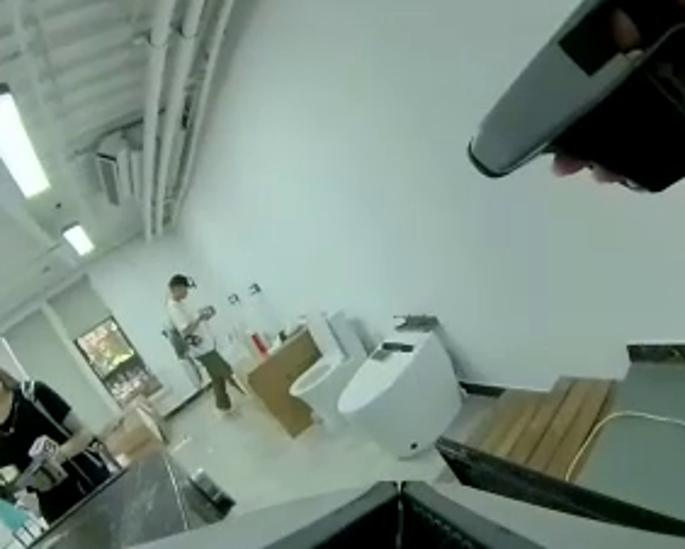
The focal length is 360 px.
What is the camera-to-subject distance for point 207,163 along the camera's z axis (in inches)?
130.32

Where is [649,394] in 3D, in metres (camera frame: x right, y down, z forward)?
(1.039, 0.400, 0.949)

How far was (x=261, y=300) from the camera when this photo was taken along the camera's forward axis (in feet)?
13.545

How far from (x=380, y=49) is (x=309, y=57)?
0.476m

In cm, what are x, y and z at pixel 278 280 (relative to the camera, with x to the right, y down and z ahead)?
(-60.3, 5.4, 343.4)

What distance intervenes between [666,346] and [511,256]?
70.2 cm

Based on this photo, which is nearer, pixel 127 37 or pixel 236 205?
pixel 127 37

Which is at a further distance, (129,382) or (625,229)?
(129,382)

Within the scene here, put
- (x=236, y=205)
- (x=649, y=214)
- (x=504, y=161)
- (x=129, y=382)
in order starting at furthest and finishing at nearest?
(x=129, y=382), (x=236, y=205), (x=649, y=214), (x=504, y=161)

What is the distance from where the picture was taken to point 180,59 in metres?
1.938

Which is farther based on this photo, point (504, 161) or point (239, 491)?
point (239, 491)

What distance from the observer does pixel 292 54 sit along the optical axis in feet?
5.872

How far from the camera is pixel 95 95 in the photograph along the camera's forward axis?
2.273 metres

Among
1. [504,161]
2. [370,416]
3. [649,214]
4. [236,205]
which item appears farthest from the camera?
[236,205]

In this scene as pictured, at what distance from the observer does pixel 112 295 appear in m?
4.686

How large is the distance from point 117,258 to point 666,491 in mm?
5755

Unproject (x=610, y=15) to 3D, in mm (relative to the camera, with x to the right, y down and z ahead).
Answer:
(100, -105, 105)

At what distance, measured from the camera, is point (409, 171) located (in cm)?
161.7

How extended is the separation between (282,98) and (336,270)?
1.154m

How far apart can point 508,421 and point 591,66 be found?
1.681 meters

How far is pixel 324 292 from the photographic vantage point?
285.3 centimetres

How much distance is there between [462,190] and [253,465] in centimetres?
255.0

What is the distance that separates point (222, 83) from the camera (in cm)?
244.7
